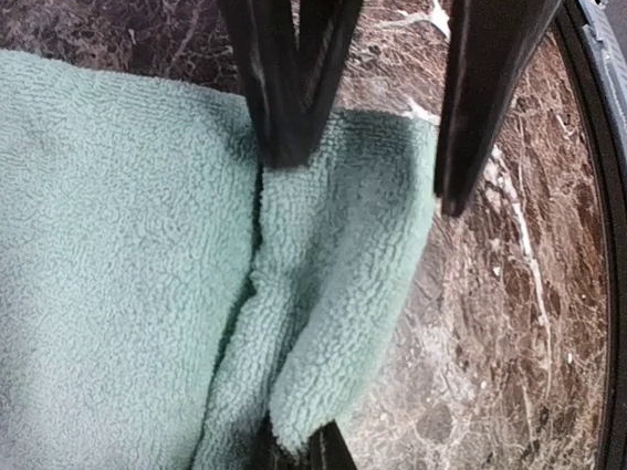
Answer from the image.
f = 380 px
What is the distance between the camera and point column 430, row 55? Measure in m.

0.160 m

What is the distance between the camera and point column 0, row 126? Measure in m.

0.082 m

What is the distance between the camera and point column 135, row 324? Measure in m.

0.086 m

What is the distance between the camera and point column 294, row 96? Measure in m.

0.085 m

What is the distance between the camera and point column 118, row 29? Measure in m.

0.117 m

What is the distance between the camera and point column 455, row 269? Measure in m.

0.140 m

